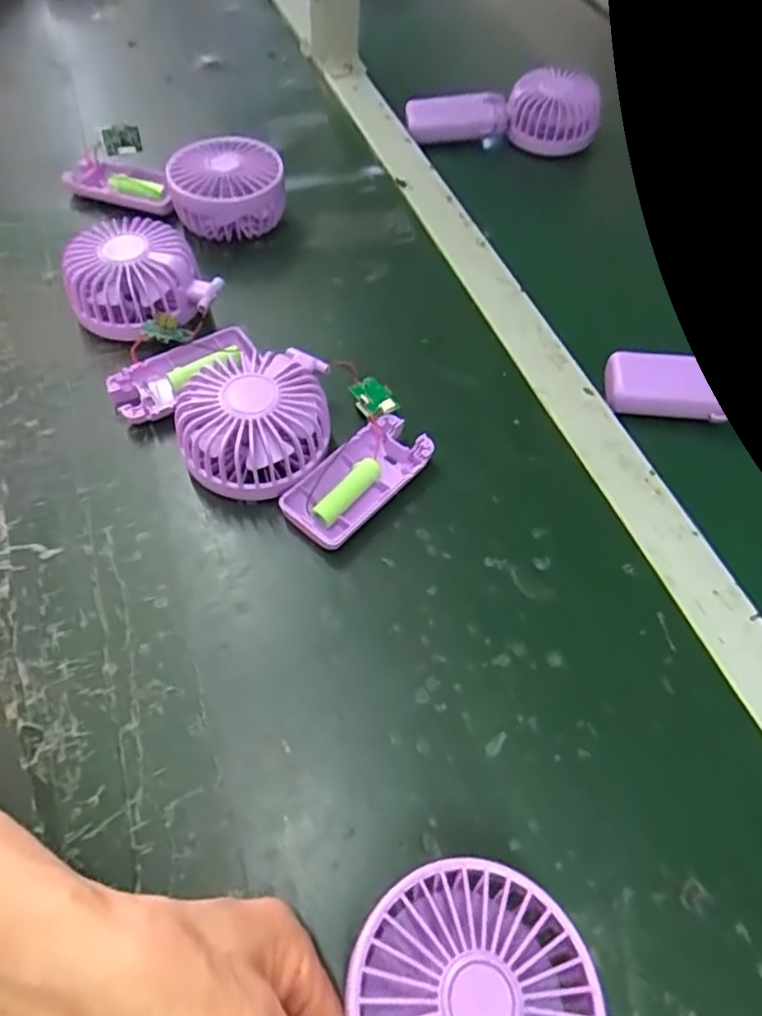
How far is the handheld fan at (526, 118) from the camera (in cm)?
60.8
